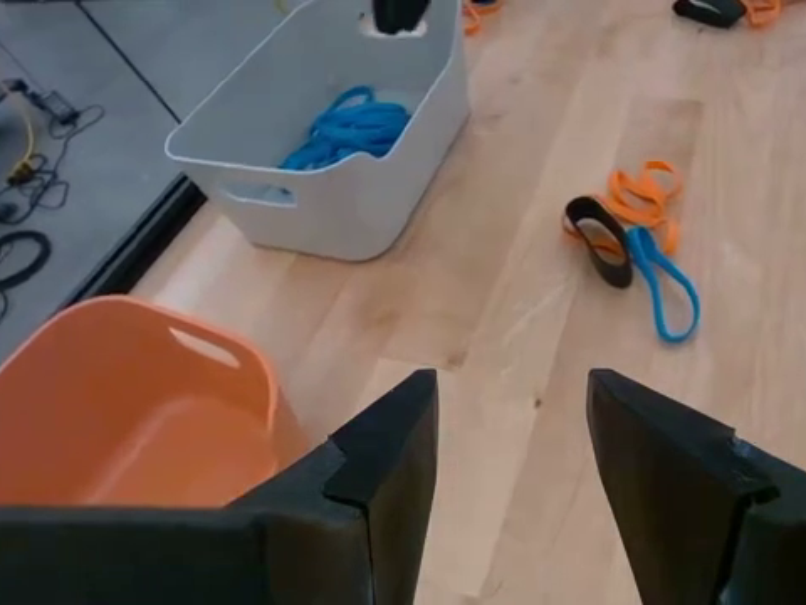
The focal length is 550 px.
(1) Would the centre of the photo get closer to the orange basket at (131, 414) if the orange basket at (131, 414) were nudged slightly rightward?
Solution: Yes.
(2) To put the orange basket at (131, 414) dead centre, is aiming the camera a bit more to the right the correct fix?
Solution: No.
